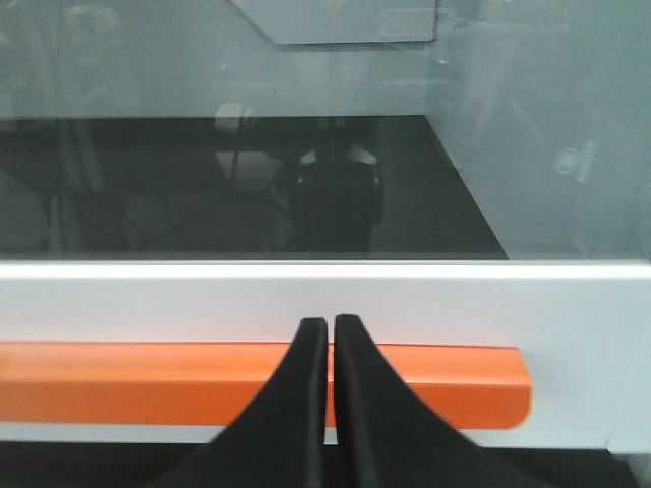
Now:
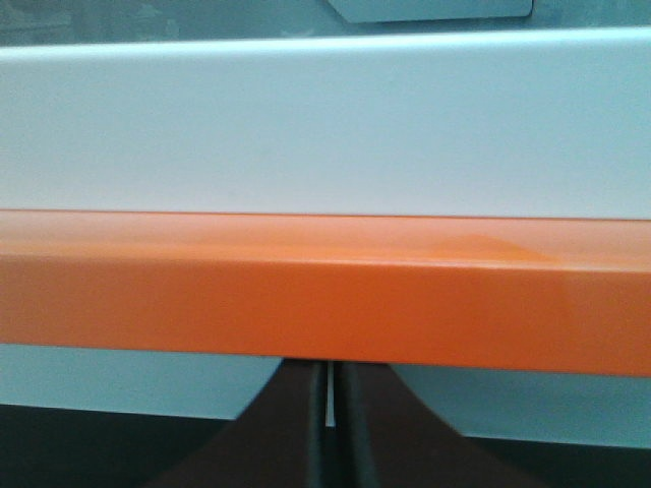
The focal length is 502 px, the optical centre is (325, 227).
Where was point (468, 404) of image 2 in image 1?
hidden
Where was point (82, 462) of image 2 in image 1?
[97, 452]
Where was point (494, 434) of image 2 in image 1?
hidden
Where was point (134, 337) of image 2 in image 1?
[149, 401]
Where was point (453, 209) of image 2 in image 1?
hidden
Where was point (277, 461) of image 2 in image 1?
on the gripper
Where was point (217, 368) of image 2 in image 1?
hidden
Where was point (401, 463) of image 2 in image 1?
on the gripper
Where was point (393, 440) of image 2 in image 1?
on the gripper
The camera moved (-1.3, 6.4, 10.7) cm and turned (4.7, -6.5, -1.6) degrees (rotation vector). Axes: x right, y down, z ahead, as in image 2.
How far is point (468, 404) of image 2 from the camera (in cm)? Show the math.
Same point in image 1: hidden, so can't triangulate
Depth by eye ≈ 16.9 cm
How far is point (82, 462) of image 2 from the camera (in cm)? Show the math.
Same point in image 1: (97, 452)
Lens distortion: small
Without the rotation = (97, 452) rotated by (-4.7, 6.5, 1.6) degrees = (149, 486)
Shift in x = 149 - 82 = 67 px
Pixels from centre = 149 - 325 = -176 px
Depth = (focal length * move right - pixels from centre * move ahead) / shift = (502 * (-1.3) - (-176) * 10.7) / 67 = (-652.6 - (-1883.2)) / 67 = 1230.6 / 67 = 18.4 cm
